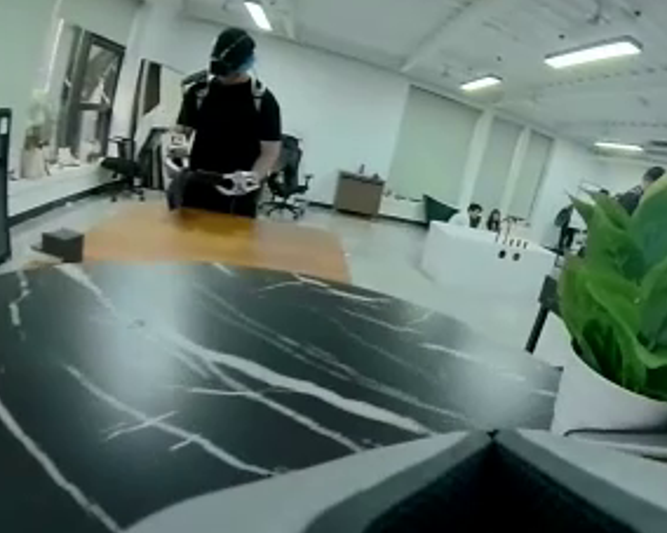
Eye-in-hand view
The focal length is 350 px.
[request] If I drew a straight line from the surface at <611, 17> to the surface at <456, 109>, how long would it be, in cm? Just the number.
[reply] 305.7
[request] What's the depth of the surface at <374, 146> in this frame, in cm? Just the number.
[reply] 535.1
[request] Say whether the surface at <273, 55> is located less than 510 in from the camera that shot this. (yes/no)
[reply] yes
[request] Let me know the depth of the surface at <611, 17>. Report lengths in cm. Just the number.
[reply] 190.2
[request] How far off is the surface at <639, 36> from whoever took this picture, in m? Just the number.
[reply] 1.906
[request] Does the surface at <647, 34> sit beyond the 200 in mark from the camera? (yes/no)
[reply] no
